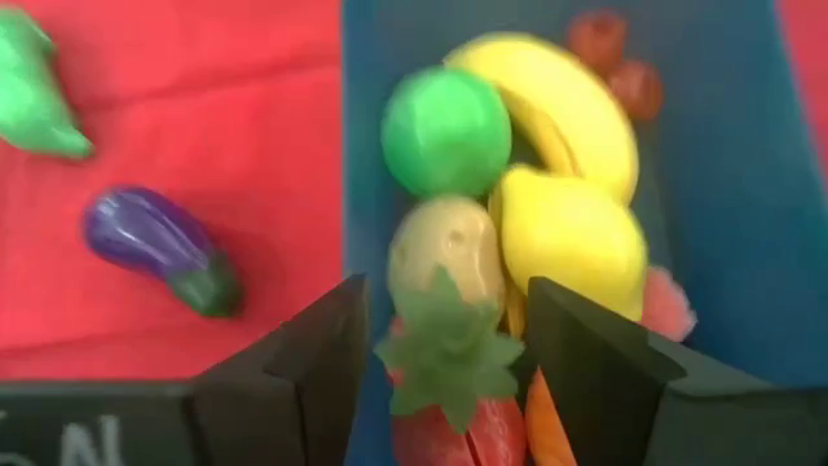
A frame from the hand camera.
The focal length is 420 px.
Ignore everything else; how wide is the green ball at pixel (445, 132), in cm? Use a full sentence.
Edge to edge, the green ball at pixel (445, 132) spans 4.8 centimeters.
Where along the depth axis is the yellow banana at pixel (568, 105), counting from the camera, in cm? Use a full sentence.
In camera coordinates, the yellow banana at pixel (568, 105) has a depth of 15.2 centimeters.
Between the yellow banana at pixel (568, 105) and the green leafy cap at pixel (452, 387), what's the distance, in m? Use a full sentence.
The straight-line distance between the yellow banana at pixel (568, 105) and the green leafy cap at pixel (452, 387) is 0.107 meters.
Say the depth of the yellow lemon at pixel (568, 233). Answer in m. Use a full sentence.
The camera sees the yellow lemon at pixel (568, 233) at a depth of 0.132 meters.
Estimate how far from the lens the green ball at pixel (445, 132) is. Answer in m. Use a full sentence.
The depth of the green ball at pixel (445, 132) is 0.144 meters.
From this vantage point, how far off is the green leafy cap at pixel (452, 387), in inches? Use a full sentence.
The green leafy cap at pixel (452, 387) has a depth from the camera of 4.4 inches.
